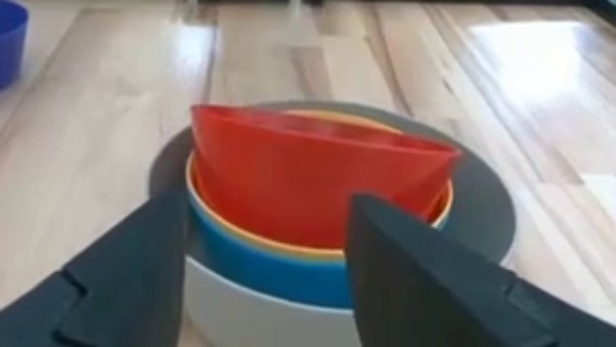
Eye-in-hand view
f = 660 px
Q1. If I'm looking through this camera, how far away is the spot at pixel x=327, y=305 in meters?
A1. About 0.260 meters

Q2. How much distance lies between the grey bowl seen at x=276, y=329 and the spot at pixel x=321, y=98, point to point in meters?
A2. About 0.265 meters

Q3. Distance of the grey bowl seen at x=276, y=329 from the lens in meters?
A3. About 0.251 meters

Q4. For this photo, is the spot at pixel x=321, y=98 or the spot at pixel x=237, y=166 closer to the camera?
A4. The spot at pixel x=237, y=166

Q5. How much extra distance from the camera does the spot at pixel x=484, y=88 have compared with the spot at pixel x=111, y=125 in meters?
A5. About 0.094 meters

